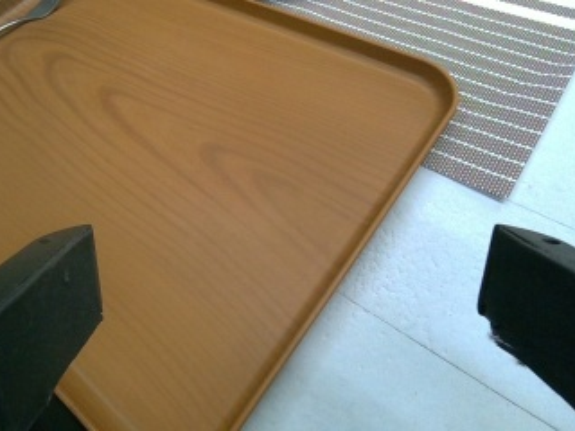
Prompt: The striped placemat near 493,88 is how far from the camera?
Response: 250 mm.

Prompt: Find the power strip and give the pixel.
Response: No power strip in view.

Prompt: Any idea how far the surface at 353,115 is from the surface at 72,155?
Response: 178 mm.

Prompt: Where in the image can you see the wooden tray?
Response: 160,180

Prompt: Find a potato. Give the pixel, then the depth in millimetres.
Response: No potato visible.

